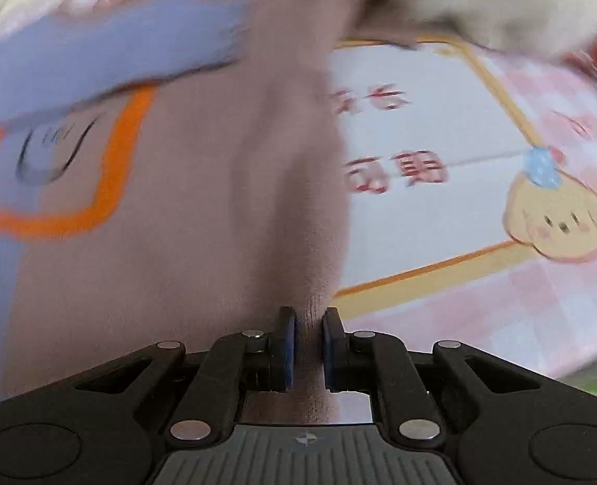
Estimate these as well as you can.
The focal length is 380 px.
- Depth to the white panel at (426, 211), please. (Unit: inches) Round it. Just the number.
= 8
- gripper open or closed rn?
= It's closed, or very nearly so, with the tips almost together.
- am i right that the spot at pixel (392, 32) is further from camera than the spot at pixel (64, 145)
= Yes
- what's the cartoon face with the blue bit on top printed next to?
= the white panel with red characters
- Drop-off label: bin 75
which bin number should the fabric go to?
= It should go to bin 75.
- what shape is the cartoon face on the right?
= roughly round
